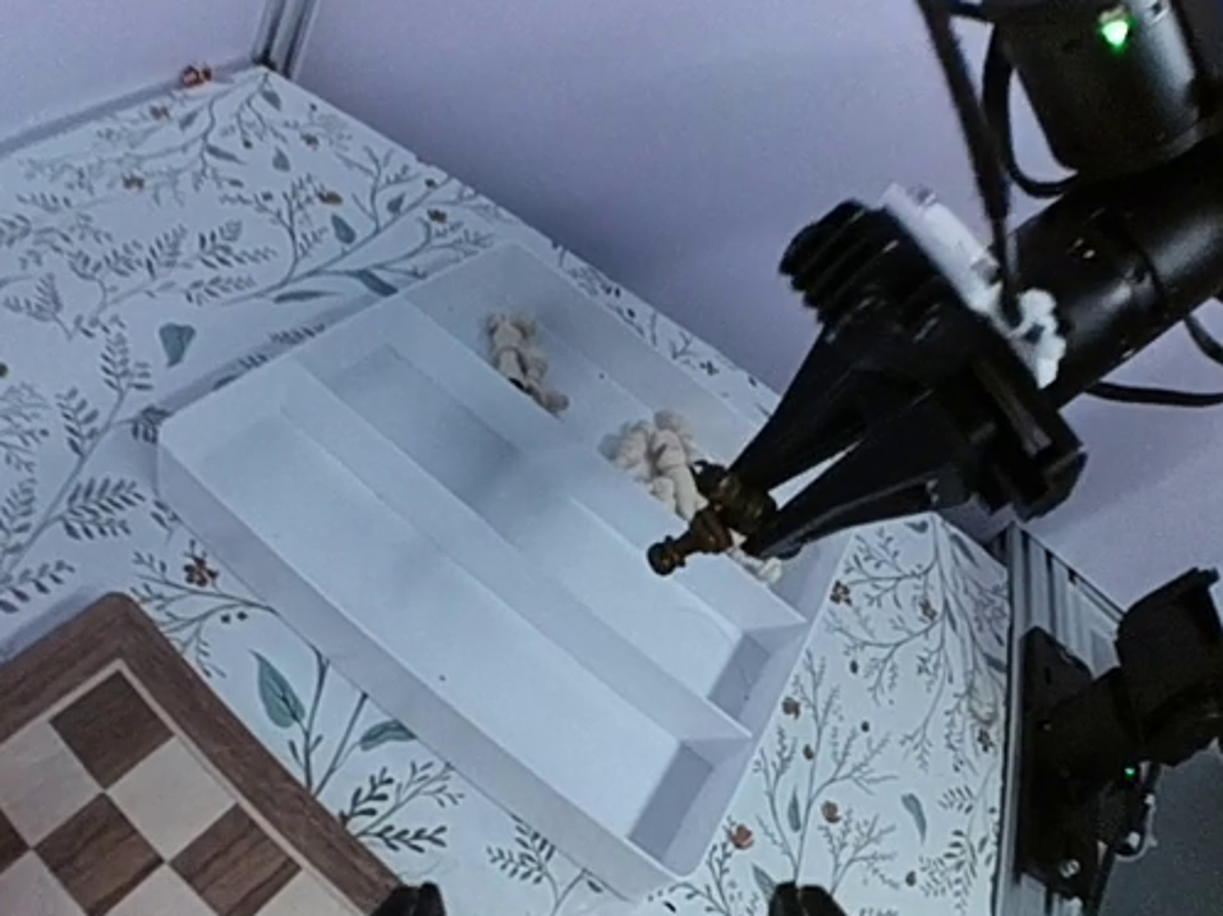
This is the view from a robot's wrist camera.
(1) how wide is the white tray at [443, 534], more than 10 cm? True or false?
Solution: True
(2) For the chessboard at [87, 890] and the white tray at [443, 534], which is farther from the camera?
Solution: That's the white tray.
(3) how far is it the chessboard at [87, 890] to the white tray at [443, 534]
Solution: Approximately 208 mm.
